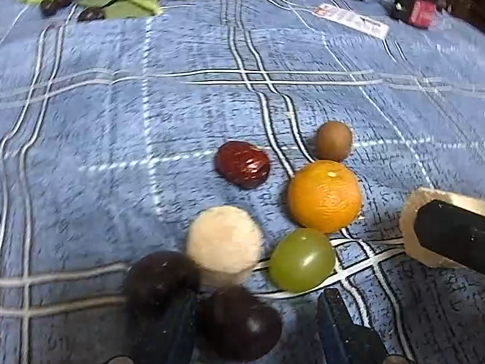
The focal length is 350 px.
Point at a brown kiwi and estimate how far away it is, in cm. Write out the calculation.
Pixel: (332, 141)
Edge pixels: (312, 138), (352, 143)
Apparent span = sqrt((352 - 312)^2 + (143 - 138)^2) = 40 px
Actual span: about 2.2 cm
Distance from the camera = focal length * actual span / apparent span = 350 * 2.2 / 40 = 19.3 cm
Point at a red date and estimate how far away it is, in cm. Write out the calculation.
Pixel: (243, 162)
Edge pixels: (217, 150), (267, 178)
Apparent span = sqrt((267 - 217)^2 + (178 - 150)^2) = 57 px
Actual span: about 2.8 cm
Distance from the camera = focal length * actual span / apparent span = 350 * 2.8 / 57 = 17.2 cm
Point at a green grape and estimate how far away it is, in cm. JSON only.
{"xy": [302, 259], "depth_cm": 12.9}
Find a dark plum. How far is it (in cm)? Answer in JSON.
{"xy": [238, 324], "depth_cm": 10.7}
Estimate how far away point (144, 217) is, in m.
0.149
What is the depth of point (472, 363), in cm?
12.1
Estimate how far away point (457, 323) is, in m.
0.133
